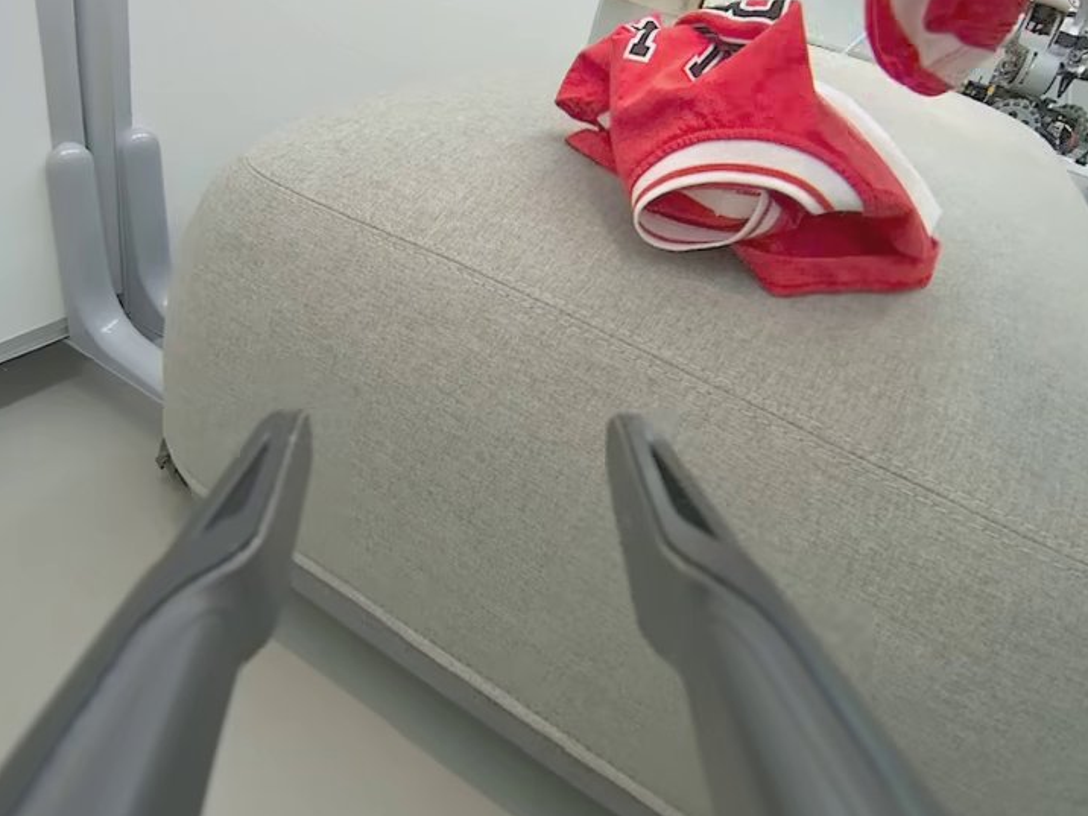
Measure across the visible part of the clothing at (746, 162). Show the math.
True size ≈ 15.7 cm
Endpoints: (644, 18), (838, 290)
Apparent size = √((838 - 644)² + (290 - 18)²) = 334 px
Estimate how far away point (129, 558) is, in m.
0.571
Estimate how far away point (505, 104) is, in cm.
46.8
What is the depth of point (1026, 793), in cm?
27.9
